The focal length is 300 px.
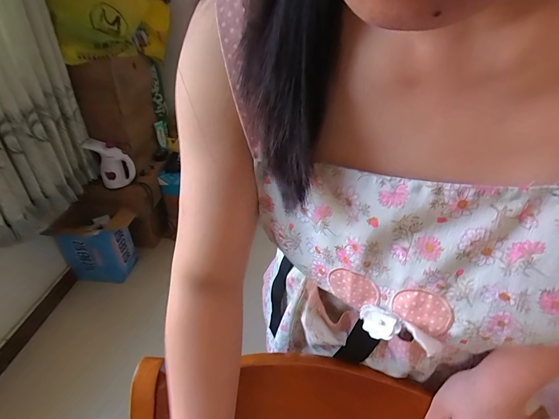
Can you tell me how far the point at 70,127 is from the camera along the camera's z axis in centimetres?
118.1

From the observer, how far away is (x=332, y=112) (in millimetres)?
197

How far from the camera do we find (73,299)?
1.57 meters

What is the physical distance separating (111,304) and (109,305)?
1.3cm

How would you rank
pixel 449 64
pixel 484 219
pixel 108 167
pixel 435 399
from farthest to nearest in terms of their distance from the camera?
1. pixel 108 167
2. pixel 435 399
3. pixel 484 219
4. pixel 449 64

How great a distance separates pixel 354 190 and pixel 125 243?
5.141ft

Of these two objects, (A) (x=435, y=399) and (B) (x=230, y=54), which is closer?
(B) (x=230, y=54)

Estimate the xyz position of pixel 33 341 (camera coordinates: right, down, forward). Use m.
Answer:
(-1.115, 0.602, 1.376)

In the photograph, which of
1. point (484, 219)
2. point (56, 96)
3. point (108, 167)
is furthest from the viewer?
point (108, 167)

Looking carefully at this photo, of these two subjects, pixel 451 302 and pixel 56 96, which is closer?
pixel 451 302

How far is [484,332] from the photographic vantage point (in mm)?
227

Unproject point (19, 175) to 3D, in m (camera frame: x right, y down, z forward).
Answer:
(-0.892, -0.116, 1.038)

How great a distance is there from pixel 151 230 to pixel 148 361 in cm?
138.3

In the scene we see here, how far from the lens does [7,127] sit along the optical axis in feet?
2.95

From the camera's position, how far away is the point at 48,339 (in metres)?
1.46

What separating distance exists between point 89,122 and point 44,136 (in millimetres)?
201

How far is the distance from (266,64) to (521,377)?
38.1cm

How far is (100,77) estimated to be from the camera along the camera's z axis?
1.12 m

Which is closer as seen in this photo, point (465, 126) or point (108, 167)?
point (465, 126)

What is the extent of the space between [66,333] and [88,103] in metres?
1.19

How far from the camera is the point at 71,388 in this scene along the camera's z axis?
169.3 cm

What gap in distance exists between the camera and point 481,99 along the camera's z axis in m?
0.17

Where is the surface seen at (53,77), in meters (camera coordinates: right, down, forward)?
(-0.753, -0.438, 1.007)
